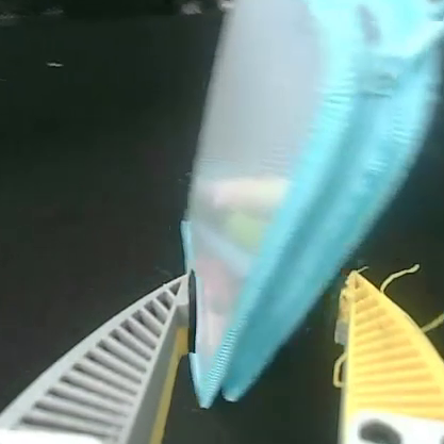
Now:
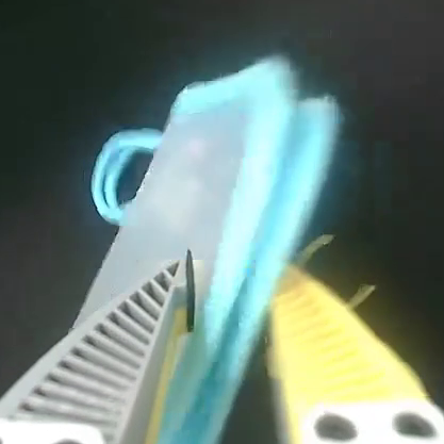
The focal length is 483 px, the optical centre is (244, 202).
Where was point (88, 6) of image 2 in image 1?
[182, 20]
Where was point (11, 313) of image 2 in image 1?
[82, 196]
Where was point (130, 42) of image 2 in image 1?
[209, 47]
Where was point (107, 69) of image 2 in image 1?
[188, 60]
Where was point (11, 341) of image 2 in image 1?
[78, 213]
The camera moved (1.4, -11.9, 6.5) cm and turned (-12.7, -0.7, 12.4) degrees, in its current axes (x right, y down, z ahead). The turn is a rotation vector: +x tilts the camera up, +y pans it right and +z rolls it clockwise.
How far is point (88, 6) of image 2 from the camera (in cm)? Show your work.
Same point in image 1: (182, 20)
Lens distortion: small
Without the rotation = (182, 20) rotated by (12.7, 0.7, -12.4) degrees = (127, -94)
Parallax in y = -94 - 6 = -100 px
Pixels from centre = -94 - 202 = -296 px
Depth = (focal length · move down - pixels from centre · move ahead) / parallax = (483 · (-11.9) - (-296) · 6.5) / (-100) = (-5747.7 - (-1924)) / (-100) = -3823.7 / (-100) = 38.2 cm
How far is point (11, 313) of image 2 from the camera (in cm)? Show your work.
Same point in image 1: (82, 196)
Lens distortion: small
Without the rotation = (82, 196) rotated by (12.7, 0.7, -12.4) degrees = (76, 123)
Parallax in y = 123 - 313 = -190 px
Pixels from centre = 123 - 202 = -79 px
Depth = (focal length · move down - pixels from centre · move ahead) / parallax = (483 · (-11.9) - (-79) · 6.5) / (-190) = (-5747.7 - (-513.5)) / (-190) = -5234.2 / (-190) = 27.5 cm
